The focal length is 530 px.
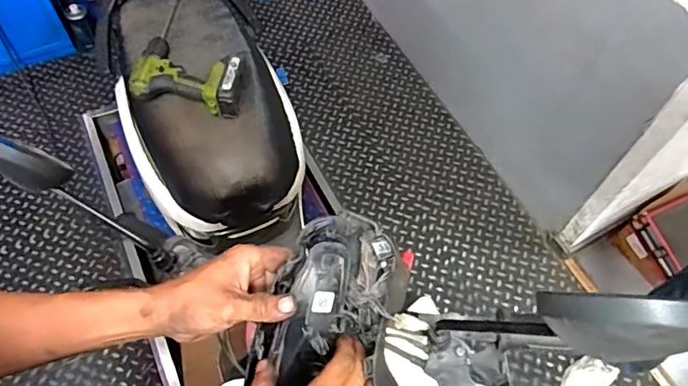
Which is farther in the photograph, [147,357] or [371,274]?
[147,357]

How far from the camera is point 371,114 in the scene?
208.9 cm

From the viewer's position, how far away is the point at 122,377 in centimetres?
88.6

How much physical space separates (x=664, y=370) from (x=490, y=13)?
145.4 centimetres

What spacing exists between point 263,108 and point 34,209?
1.14 metres

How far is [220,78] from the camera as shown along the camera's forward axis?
0.96 metres

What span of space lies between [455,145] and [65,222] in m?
1.39

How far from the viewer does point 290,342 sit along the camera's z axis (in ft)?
1.69

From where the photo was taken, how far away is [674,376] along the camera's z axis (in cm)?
163.3

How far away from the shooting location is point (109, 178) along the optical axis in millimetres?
1914

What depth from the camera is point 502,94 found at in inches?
90.15

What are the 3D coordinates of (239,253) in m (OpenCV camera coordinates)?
(-0.101, 0.058, 0.508)

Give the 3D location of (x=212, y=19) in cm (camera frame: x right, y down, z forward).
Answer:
(-27.8, -36.6, 109.9)

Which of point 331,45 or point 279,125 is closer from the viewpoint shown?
point 279,125

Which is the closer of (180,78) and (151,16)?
(180,78)

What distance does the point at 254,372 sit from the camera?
1.682 feet

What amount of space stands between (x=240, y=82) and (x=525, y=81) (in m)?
1.55

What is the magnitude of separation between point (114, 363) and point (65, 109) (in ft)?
4.65

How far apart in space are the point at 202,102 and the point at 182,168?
0.430 feet

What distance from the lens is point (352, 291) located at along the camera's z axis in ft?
1.81

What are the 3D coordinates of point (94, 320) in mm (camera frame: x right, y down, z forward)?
(-221, 113, 465)

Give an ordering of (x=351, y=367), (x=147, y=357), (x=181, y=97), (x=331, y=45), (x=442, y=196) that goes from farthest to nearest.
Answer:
(x=331, y=45) → (x=442, y=196) → (x=181, y=97) → (x=147, y=357) → (x=351, y=367)

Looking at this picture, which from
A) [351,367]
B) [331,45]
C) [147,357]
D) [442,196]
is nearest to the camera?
[351,367]
